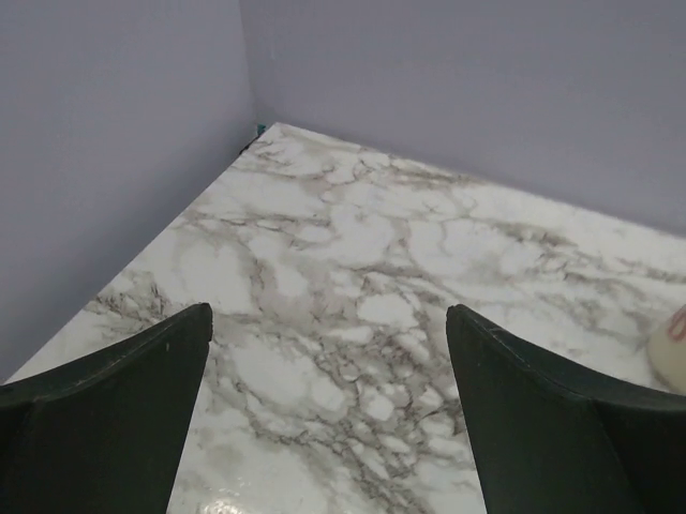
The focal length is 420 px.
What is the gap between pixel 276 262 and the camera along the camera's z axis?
446 mm

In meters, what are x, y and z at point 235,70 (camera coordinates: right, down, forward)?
(-0.149, -0.259, 0.562)

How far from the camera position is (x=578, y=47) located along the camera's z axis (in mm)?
418

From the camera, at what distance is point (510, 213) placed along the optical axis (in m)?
0.515

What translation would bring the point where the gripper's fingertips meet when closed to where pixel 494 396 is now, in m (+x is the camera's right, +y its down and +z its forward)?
(0.043, 0.015, -0.045)

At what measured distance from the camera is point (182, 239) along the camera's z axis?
0.463 meters

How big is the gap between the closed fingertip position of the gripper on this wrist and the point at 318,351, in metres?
0.239

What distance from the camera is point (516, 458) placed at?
0.091 m

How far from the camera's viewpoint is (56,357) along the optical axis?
1.200 feet

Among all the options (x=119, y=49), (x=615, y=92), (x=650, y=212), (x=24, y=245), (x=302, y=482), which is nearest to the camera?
(x=302, y=482)

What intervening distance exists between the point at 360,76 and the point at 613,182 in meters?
0.337

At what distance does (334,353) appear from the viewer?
14.91 inches

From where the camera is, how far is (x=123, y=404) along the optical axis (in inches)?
3.61

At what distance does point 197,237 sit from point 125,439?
397 mm

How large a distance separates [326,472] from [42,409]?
28.3 cm

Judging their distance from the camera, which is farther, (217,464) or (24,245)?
(24,245)

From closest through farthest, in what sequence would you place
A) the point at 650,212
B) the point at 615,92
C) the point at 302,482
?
the point at 302,482 < the point at 615,92 < the point at 650,212

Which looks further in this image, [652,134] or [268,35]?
[268,35]

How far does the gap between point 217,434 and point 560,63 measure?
0.485 metres

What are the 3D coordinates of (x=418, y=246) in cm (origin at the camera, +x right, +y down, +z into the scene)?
(8.1, -1.7, 47.0)

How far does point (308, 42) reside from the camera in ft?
1.740

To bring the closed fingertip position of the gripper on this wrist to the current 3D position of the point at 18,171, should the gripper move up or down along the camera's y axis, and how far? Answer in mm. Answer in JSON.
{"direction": "up", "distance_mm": 92}

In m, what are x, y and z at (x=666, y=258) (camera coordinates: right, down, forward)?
(0.366, -0.004, 0.474)

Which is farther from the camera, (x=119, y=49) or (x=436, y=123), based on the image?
(x=436, y=123)

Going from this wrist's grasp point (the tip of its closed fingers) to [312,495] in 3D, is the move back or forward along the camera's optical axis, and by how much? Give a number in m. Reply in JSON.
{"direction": "forward", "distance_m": 0.154}

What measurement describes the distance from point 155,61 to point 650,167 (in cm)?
55.4
